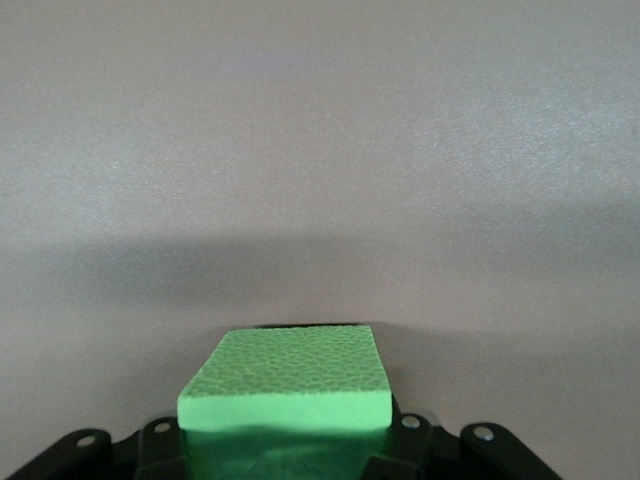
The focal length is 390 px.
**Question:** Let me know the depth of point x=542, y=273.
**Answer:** 6.4 inches.

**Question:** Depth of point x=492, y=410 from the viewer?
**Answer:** 6.7 inches.

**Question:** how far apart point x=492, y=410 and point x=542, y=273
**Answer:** 2.5 inches.

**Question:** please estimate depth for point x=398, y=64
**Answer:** 6.3 inches.

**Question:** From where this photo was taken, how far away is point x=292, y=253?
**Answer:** 6.8 inches.

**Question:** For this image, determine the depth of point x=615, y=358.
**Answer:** 6.4 inches.

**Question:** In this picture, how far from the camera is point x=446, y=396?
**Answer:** 6.7 inches.

